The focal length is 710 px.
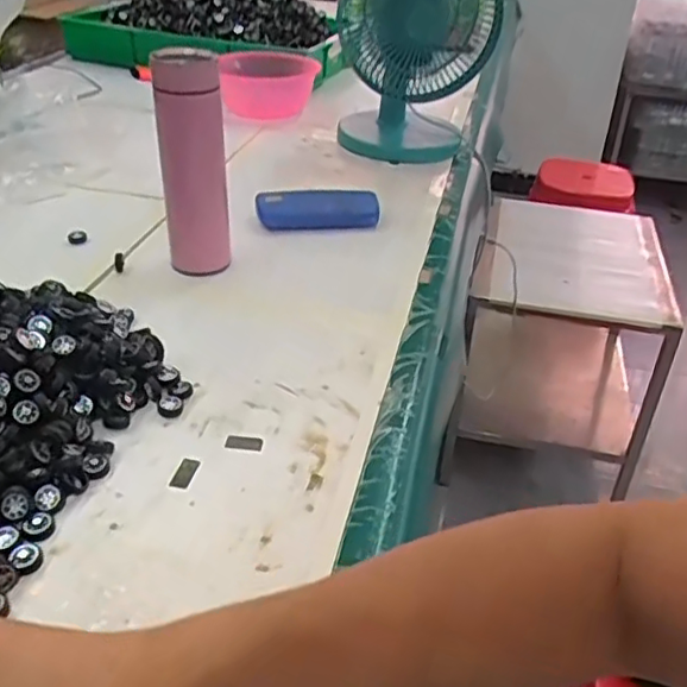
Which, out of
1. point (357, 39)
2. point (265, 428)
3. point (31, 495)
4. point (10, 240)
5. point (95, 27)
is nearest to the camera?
point (31, 495)

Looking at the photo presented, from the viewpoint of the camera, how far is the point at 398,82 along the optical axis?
1.003 metres

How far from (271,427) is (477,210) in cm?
69.1

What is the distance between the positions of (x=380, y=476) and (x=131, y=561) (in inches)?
7.11

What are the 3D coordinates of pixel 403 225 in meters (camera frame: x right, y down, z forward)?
(0.075, -0.148, 0.887)

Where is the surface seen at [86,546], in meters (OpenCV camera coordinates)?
(-0.164, 0.129, 0.469)

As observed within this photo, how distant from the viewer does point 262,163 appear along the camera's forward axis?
105.7 centimetres

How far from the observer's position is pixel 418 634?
30.0 centimetres

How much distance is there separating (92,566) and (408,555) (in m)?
0.231

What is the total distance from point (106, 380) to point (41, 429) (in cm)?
6.7

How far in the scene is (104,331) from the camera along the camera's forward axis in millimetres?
593

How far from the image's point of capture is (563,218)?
1.638 m

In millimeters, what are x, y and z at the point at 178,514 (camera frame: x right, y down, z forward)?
(-112, 116, 495)

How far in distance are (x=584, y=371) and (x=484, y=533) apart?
58.74 inches

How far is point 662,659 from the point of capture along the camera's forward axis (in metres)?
0.294

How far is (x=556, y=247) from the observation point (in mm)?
1536

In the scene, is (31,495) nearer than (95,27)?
Yes

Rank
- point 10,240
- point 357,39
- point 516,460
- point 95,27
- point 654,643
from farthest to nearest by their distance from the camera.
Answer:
1. point 516,460
2. point 95,27
3. point 357,39
4. point 10,240
5. point 654,643

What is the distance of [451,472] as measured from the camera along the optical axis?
5.156ft

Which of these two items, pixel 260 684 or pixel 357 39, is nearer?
pixel 260 684

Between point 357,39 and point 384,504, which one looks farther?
point 357,39

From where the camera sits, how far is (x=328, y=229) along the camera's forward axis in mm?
851

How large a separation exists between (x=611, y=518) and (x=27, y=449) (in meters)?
0.381
